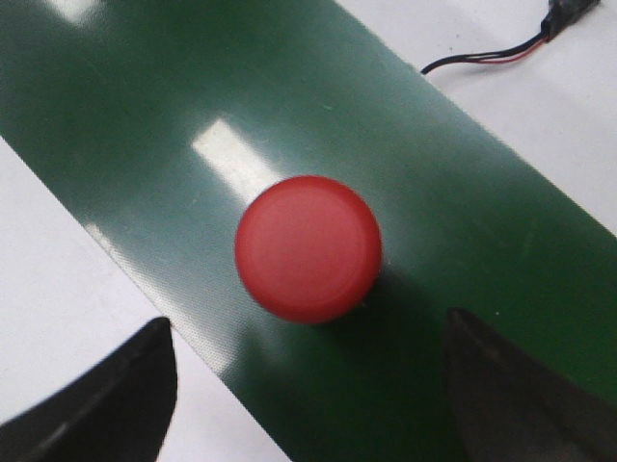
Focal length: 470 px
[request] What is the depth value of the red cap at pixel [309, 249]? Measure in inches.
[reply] 4.6
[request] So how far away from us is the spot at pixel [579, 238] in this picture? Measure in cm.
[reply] 18.3
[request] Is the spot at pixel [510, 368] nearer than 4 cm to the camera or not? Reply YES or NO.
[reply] NO.
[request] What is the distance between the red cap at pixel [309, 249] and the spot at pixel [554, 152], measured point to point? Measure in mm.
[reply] 200
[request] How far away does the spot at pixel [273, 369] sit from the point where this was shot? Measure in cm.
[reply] 18.9
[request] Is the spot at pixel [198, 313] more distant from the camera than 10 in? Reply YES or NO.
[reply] NO.
